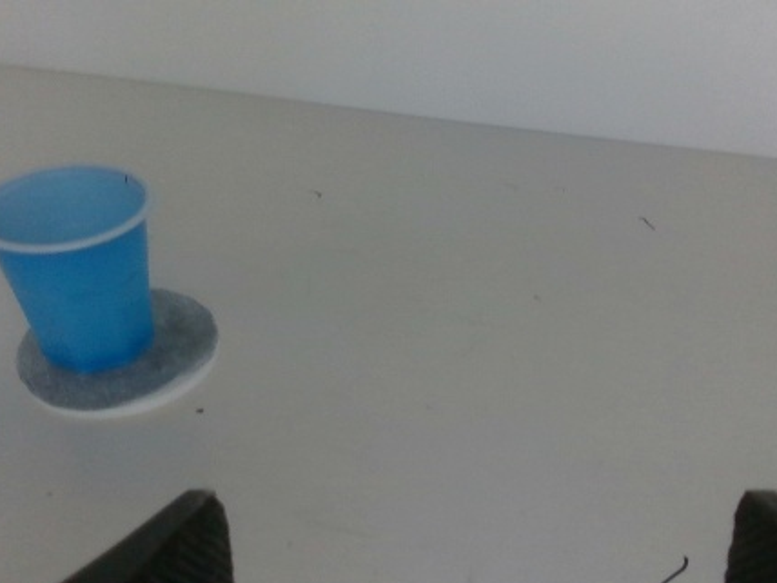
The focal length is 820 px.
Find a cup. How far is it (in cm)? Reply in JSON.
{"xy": [60, 220], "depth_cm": 37.9}
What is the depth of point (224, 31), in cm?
62.1
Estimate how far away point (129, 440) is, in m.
0.363
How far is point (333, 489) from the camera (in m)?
0.347
